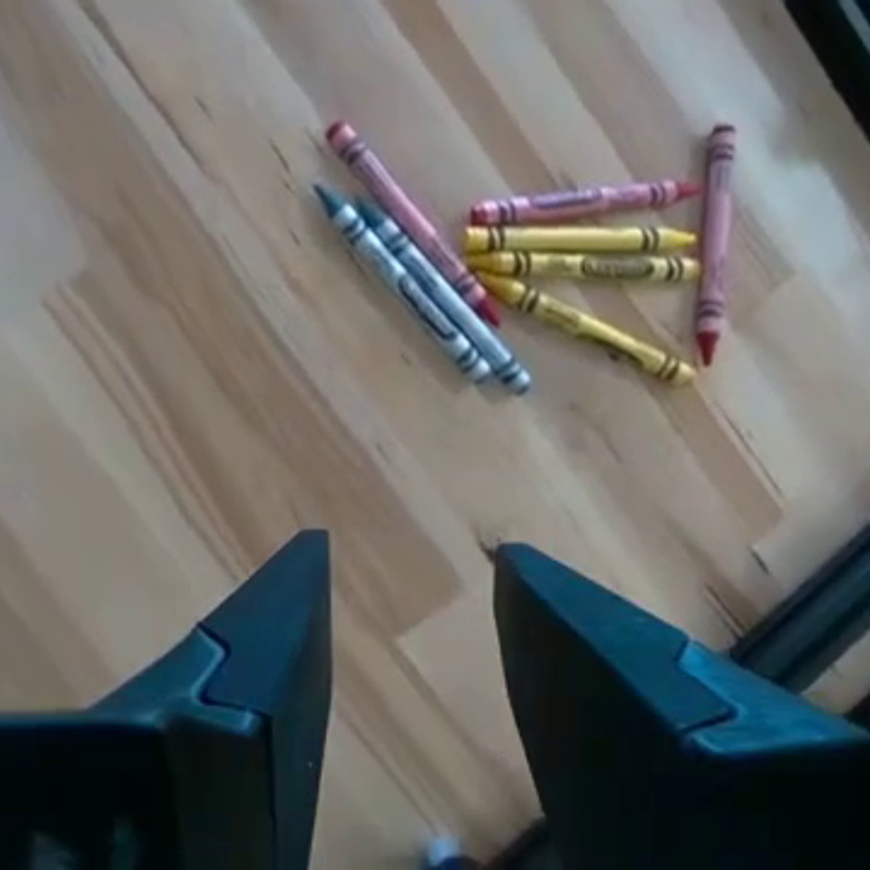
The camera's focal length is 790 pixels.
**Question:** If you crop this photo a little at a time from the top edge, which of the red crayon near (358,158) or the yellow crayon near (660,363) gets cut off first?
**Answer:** The red crayon.

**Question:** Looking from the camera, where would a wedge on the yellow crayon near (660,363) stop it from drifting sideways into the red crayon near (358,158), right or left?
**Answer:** Left.

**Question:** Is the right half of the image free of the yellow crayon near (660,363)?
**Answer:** No.

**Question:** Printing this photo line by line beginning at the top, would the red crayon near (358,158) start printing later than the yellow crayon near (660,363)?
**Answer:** No.

